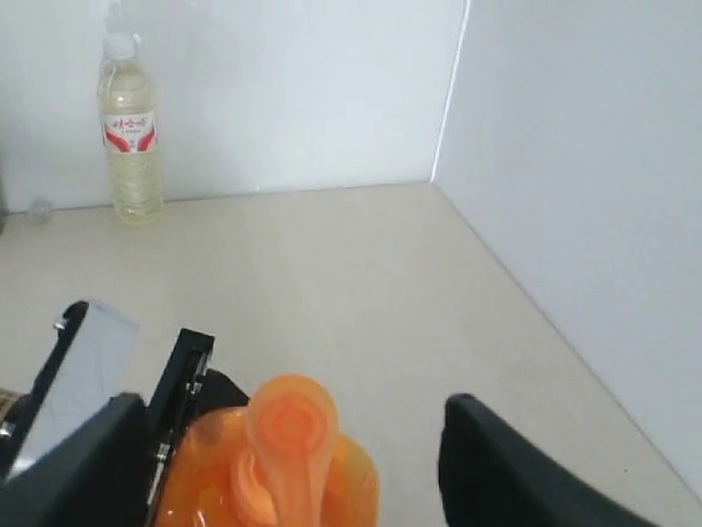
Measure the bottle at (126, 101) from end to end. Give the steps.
Real size ~ 23.6 cm
Opposite edges: (120, 33), (137, 224)
Apparent size = sqrt((137 - 120)**2 + (224 - 33)**2) = 192 px
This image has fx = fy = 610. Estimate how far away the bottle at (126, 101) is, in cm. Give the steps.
Distance = focal length * real size / apparent size = 610 * 23.6 / 192 = 75.0 cm
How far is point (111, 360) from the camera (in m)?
0.25
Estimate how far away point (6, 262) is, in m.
0.73
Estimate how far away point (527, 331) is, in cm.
68.4
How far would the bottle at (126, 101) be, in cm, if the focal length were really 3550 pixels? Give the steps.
Distance = focal length * real size / apparent size = 3550 * 23.6 / 192 = 436.4 cm
